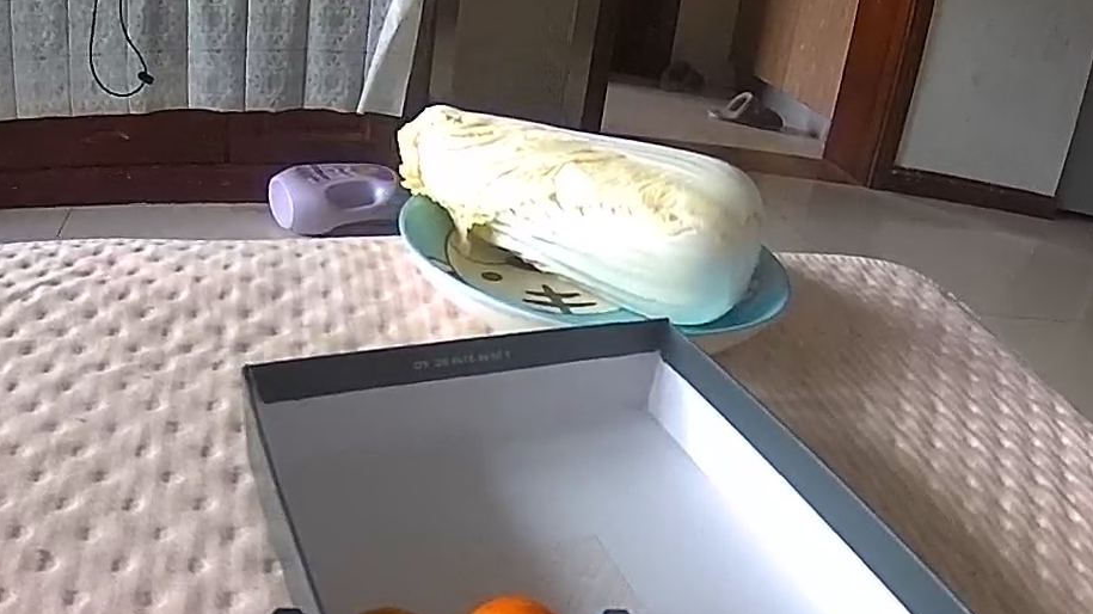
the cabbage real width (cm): 7.2
